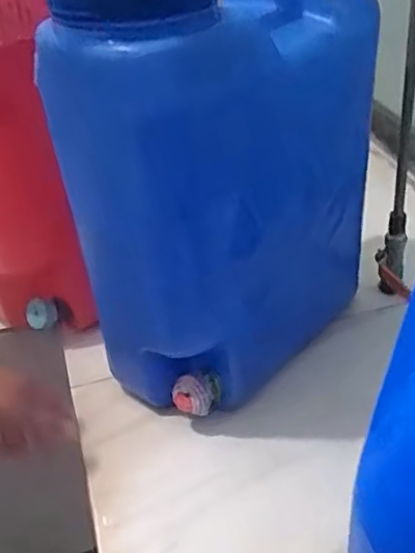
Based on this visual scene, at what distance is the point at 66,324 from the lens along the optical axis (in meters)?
0.84

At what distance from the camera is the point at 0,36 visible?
0.60 metres

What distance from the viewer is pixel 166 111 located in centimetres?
52.6

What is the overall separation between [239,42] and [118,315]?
1.132ft

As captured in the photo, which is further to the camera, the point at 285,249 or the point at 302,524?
the point at 285,249

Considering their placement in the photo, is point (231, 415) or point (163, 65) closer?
point (163, 65)

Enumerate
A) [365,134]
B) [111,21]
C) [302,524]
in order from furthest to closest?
[365,134] → [302,524] → [111,21]

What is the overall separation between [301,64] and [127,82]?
0.495ft

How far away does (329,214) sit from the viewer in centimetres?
66.1

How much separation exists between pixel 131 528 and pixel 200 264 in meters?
0.27

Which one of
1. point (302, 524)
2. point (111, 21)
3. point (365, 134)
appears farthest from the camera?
point (365, 134)

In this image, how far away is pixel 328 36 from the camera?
576mm

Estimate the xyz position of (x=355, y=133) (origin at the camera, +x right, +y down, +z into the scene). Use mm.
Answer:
(148, -143, 637)

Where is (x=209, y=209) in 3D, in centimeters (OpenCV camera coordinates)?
(0.2, -6.5, 62.8)

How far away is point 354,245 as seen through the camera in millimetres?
716

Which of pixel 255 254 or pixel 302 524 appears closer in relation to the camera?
pixel 302 524

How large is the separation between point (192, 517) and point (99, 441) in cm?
13.6

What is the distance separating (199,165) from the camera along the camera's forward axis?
58.7 centimetres

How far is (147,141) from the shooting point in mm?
555

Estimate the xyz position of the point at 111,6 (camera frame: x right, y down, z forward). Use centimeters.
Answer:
(-6.4, -18.1, 45.2)

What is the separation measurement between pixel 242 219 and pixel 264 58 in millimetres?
178

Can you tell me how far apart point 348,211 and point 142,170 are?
230 mm

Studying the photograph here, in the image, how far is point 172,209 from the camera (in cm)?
62.6
